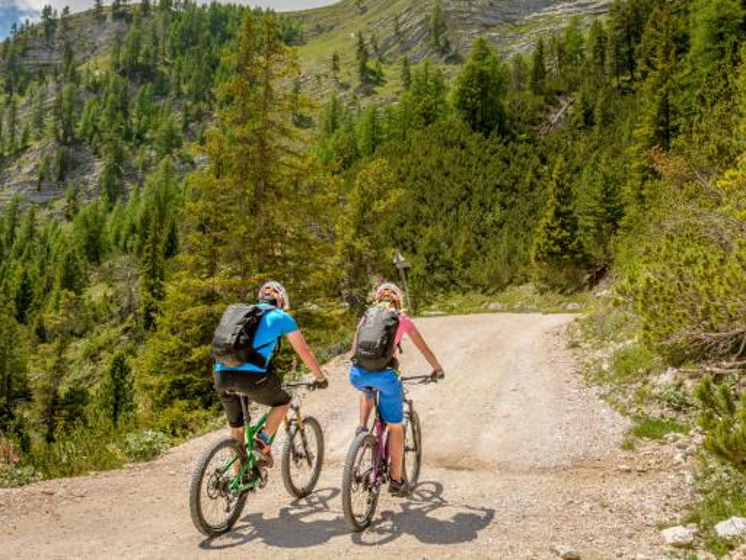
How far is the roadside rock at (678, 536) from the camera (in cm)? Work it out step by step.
Endpoints: (660, 534), (696, 532)
True size: about 33.0 cm
Size in pixels = sqrt((696 - 660)^2 + (534 - 532)^2) = 36 px
Focal length: about 580 px
Distance from the camera = focal length * true size / size in pixels = 580 * 33.0 / 36 = 531.7 cm
